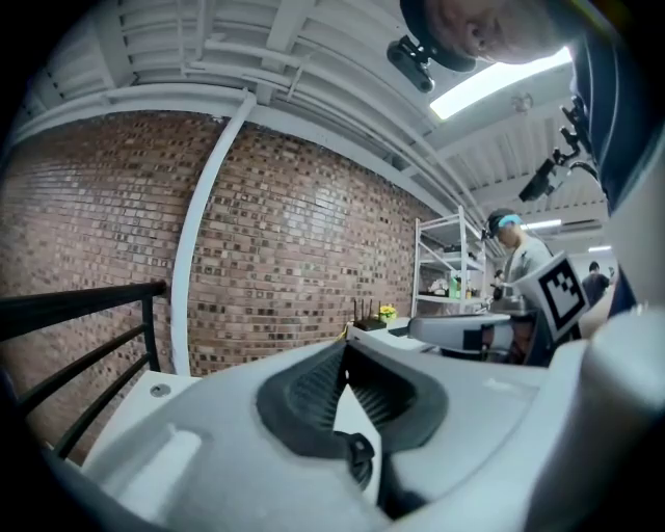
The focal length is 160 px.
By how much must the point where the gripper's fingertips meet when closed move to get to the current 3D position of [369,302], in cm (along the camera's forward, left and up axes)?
(130.8, -29.9, -30.9)

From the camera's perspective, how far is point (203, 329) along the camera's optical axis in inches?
30.58

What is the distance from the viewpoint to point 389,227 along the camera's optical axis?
158.9 centimetres

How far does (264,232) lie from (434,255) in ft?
5.523

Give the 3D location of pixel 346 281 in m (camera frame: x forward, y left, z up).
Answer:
(1.310, -0.084, -0.142)

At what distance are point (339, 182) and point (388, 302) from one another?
1.272 metres

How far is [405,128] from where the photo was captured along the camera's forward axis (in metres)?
1.072

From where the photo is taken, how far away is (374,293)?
1453 mm

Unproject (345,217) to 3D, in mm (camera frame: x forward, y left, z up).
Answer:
(1328, -78, 410)

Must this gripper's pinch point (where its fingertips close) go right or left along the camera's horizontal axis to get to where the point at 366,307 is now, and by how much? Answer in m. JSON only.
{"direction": "right", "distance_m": 0.267}

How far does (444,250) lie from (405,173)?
1.089 metres

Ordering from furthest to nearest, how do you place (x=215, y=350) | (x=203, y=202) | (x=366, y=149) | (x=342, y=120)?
(x=366, y=149) > (x=342, y=120) > (x=215, y=350) > (x=203, y=202)

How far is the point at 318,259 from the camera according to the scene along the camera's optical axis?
1195mm

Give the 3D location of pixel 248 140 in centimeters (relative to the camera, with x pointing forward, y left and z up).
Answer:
(92.8, 68.4, 96.5)

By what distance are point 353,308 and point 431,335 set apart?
1261mm

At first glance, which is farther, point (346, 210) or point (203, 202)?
point (346, 210)

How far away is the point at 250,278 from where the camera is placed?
95.6cm

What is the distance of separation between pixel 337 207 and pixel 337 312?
2.916ft

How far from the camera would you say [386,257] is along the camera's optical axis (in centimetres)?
154.6

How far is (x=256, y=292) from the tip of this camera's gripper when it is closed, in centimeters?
102.5

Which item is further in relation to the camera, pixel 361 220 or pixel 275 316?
pixel 361 220

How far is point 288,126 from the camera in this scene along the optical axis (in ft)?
3.445

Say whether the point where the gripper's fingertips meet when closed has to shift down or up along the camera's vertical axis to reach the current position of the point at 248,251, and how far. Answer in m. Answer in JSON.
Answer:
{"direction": "up", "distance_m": 0.136}

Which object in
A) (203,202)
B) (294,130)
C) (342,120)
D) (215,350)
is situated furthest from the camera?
(342,120)

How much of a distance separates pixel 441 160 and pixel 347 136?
1150 millimetres

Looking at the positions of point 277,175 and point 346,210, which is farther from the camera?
point 346,210

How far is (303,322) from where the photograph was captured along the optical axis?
43.91 inches
